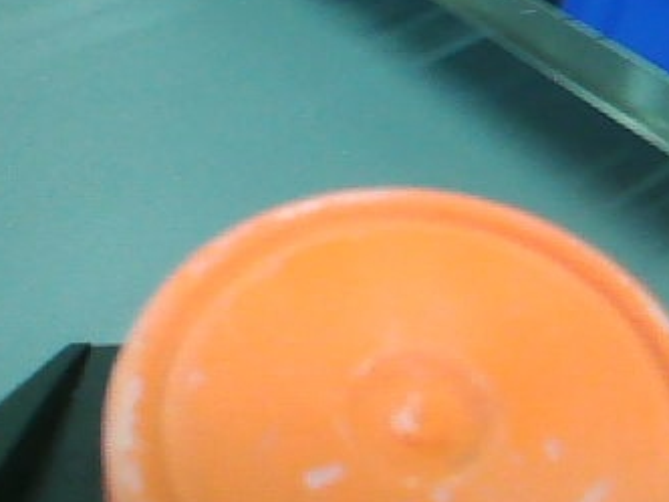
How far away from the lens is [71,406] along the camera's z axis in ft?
0.392

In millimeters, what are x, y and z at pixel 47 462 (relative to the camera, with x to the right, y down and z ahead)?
(-31, 23, 113)

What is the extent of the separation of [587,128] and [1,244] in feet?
3.436

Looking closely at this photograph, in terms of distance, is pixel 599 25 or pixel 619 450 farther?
pixel 599 25

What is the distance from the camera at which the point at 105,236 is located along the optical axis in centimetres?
164.7

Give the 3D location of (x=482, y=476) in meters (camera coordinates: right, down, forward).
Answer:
(0.014, 0.021, 0.096)

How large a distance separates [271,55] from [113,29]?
0.350 meters

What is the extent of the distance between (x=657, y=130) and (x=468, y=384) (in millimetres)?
1340

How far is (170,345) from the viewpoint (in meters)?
0.105

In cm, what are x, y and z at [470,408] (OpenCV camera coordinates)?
(1.3, 1.5, 10.0)

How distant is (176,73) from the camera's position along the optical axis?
194.8cm

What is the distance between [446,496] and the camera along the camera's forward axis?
0.311ft

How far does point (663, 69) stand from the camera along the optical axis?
1347 mm

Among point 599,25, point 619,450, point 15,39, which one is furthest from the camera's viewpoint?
point 15,39

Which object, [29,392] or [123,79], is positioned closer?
[29,392]

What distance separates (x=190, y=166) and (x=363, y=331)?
1683 mm

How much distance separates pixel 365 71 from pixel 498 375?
1877 mm

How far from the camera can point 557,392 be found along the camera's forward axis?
0.101m

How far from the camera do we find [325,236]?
0.361 feet

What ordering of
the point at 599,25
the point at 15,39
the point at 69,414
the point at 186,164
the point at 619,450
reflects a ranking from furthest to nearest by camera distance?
the point at 15,39 > the point at 186,164 > the point at 599,25 > the point at 69,414 > the point at 619,450

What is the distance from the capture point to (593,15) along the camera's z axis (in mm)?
1407

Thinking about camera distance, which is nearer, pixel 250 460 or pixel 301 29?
pixel 250 460

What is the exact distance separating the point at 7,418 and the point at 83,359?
1.5 centimetres
